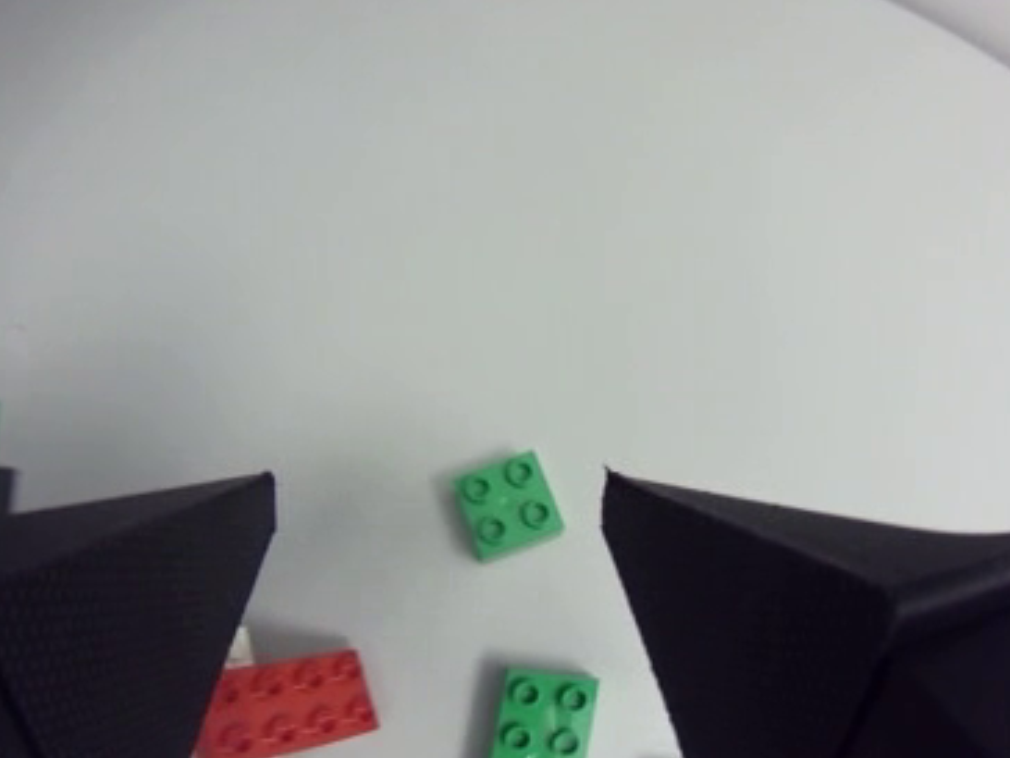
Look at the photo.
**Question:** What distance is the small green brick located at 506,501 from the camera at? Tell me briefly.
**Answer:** About 0.22 m.

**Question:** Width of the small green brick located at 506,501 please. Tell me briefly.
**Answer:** Something like 0.03 m.

